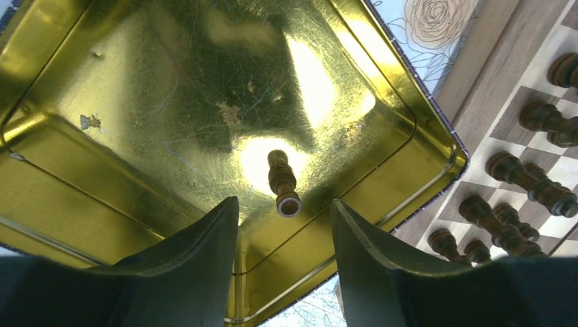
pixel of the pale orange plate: Pale orange plate not visible.
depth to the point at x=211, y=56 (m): 0.141
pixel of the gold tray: x=135, y=82
